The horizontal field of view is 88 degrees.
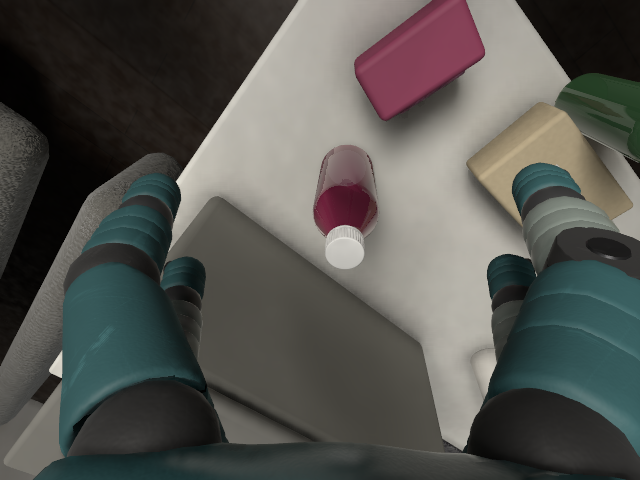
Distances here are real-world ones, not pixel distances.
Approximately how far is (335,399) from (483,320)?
0.964ft

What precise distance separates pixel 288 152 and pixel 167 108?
0.914 metres

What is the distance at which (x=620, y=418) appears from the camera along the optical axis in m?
0.040

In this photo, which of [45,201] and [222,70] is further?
[45,201]

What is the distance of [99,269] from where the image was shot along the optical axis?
0.222ft

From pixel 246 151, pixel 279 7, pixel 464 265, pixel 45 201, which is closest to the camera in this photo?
pixel 246 151

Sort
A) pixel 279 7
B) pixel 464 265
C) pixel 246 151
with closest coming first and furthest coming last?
pixel 246 151, pixel 464 265, pixel 279 7

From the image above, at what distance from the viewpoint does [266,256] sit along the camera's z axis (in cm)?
40.1

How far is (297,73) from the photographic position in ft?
1.107

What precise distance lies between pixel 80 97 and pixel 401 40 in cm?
124.6

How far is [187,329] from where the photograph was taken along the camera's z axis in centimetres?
10.8

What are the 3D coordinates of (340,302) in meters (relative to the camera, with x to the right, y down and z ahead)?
(0.028, 0.084, 0.449)

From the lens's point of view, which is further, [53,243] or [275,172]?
[53,243]

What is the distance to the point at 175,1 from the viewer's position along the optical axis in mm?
931

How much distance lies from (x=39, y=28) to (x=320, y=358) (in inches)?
51.17

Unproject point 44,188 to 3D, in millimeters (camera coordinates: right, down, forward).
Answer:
(-1080, -202, 1304)

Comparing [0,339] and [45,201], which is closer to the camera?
[45,201]

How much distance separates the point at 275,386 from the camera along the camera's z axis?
0.294 metres

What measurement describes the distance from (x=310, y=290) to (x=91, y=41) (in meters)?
1.113

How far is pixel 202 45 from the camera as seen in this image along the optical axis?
987mm

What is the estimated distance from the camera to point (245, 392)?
0.271 meters

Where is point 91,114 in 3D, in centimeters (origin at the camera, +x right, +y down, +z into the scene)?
(-77.4, -42.5, 112.7)

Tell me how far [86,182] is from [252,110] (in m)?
1.232
